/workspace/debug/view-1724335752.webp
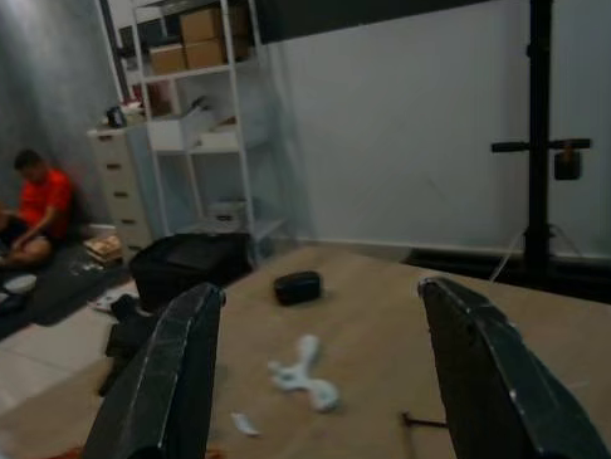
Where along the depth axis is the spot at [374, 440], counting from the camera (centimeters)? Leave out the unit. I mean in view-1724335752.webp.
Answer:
39.3
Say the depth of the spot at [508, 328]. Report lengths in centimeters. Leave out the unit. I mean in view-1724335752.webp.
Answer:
8.5
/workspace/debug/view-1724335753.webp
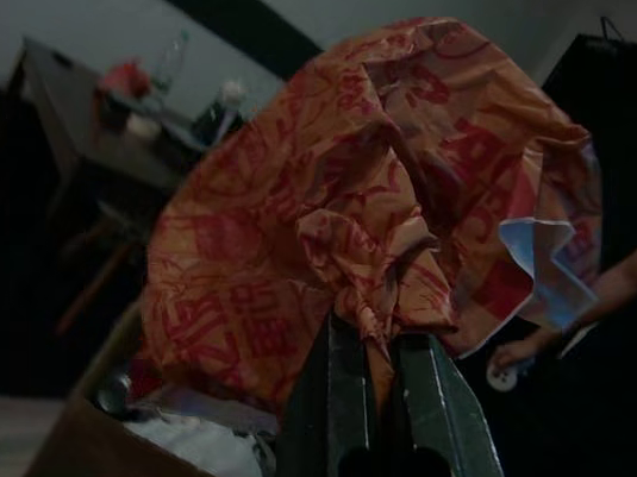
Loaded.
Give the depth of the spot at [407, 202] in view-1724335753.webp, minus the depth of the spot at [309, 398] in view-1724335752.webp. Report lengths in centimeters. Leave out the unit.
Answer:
-34.6
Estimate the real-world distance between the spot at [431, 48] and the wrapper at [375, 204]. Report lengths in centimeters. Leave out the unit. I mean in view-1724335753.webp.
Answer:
6.2
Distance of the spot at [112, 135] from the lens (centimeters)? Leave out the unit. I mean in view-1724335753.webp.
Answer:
95.7
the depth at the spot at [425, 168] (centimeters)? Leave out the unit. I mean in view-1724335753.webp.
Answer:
13.4
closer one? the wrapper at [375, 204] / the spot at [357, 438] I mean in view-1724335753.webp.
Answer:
spot at [357, 438]
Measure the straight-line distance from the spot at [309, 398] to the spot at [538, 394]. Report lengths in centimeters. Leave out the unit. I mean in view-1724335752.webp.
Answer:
39.6
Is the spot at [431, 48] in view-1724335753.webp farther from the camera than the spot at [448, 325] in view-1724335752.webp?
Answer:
yep
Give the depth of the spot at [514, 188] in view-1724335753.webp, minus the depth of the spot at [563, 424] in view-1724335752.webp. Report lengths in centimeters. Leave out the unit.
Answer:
5.0
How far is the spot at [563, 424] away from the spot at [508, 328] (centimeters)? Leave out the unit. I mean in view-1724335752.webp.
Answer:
1.7
